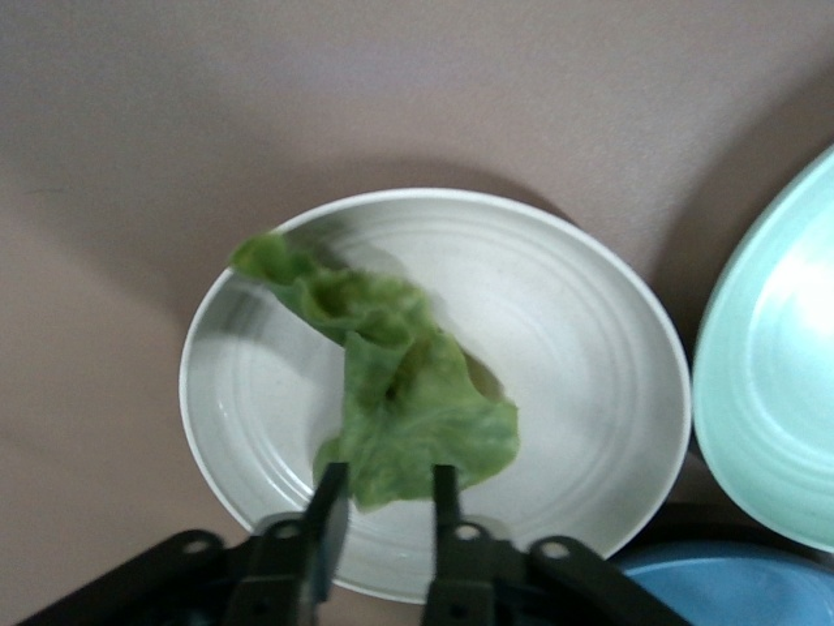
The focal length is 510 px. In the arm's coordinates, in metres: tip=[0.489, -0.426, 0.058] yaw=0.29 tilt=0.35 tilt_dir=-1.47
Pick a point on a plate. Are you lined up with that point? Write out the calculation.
Plate: at (587, 326)
Going straight down, the gripper lands at: (399, 448)
Gap right in the image ≈ 0.070 m
Gap up in the image ≈ 0.043 m
Image right, in the arm's axes = (cos(yaw), sin(yaw)) = (cos(0.29), sin(0.29)) = (0.958, 0.286)
Image up, in the arm's axes = (-sin(yaw), cos(yaw)) = (-0.286, 0.958)
Move = gap right × image right + gap up × image up = 0.070 × (0.958, 0.286) + 0.043 × (-0.286, 0.958) = (0.055, 0.061) m
New position = tip + move = (0.489, -0.426) + (0.055, 0.061) = (0.544, -0.365) m
Distance to move = √(0.055² + 0.061²) = 0.082 m
Lined up (within 0.02 m)? 0.082 ≥ 0.02, so no
